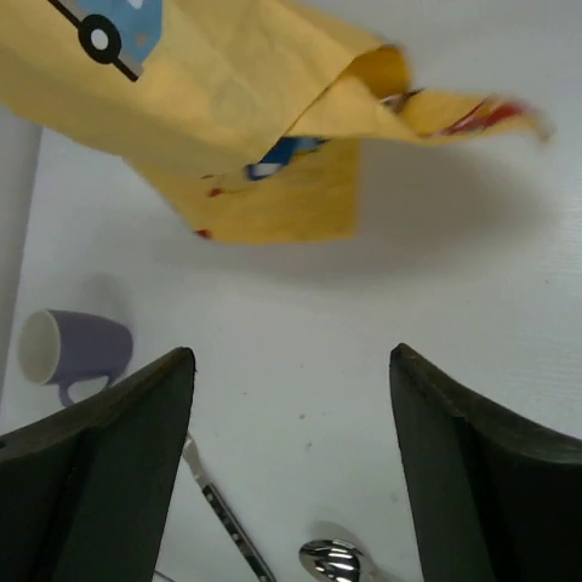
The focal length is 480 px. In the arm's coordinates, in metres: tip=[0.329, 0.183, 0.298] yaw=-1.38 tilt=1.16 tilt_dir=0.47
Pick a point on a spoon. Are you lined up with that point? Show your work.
Spoon: at (336, 560)
Where the gripper would land if lowered vertically: (484, 378)
Error right in the picture ≈ -0.127 m
Error up in the picture ≈ -0.147 m
Picture right, in the arm's axes = (cos(yaw), sin(yaw)) = (cos(-1.38), sin(-1.38)) = (0.190, -0.982)
Picture up, in the arm's axes = (-sin(yaw), cos(yaw)) = (0.982, 0.190)
Move = error right × picture right + error up × picture up = -0.127 × (0.190, -0.982) + (-0.147) × (0.982, 0.190) = (-0.168, 0.097) m
Target = tip + move = (0.329, 0.183) + (-0.168, 0.097) = (0.161, 0.280) m
Length of the move = √((-0.168)² + 0.097²) = 0.194 m
Lined up (within 0.02 m)? 0.194 ≥ 0.02, so no
